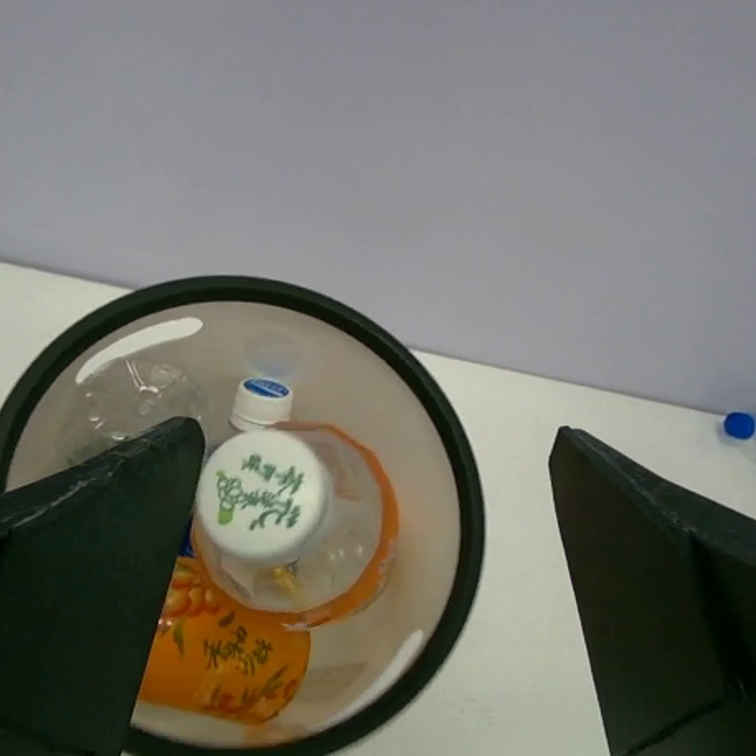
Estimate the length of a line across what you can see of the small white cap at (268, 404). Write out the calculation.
Real span ≈ 3.1 cm
Edges: (233, 404), (291, 404)
Span in pixels = 291 - 233 = 58 px
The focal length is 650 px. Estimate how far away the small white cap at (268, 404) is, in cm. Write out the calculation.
Distance from the camera = focal length * real span / span in pixels = 650 * 3.1 / 58 = 34.7 cm
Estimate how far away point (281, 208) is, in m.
0.477
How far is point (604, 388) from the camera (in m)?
0.710
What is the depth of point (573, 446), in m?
0.130
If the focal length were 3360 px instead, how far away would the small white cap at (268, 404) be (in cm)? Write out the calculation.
Distance from the camera = focal length * real span / span in pixels = 3360 * 3.1 / 58 = 179.6 cm
